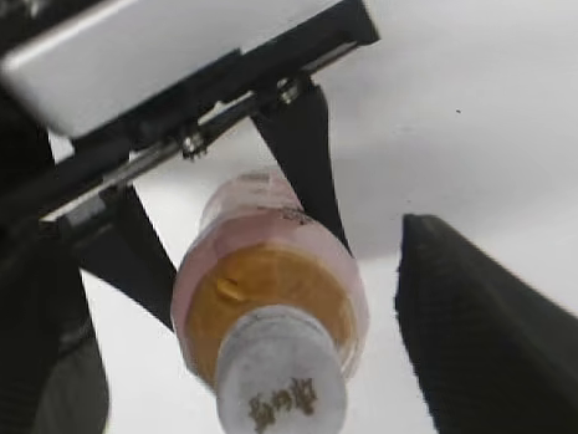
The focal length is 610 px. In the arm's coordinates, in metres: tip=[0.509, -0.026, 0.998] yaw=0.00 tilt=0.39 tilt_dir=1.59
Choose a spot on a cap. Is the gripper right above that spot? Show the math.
Cap: at (281, 389)
Where the gripper would land: (231, 206)
Gap right in the image: about 0.010 m
Gap up in the image: about -0.028 m
Image right, in the arm's axes = (cos(yaw), sin(yaw)) = (cos(0.00), sin(0.00)) = (1.000, 0.000)
Image up, in the arm's axes = (-sin(yaw), cos(yaw)) = (0.000, 1.000)
Move = gap right * image right + gap up * image up = 0.010 * (1.000, 0.000) + (-0.028) * (0.000, 1.000) = (0.010, -0.028) m
New position = tip + move = (0.509, -0.026) + (0.010, -0.028) = (0.519, -0.054) m
Distance to move = sqrt(0.010^2 + (-0.028)^2) = 0.030 m
Lined up (within 0.02 m)? 0.030 >= 0.02, so no
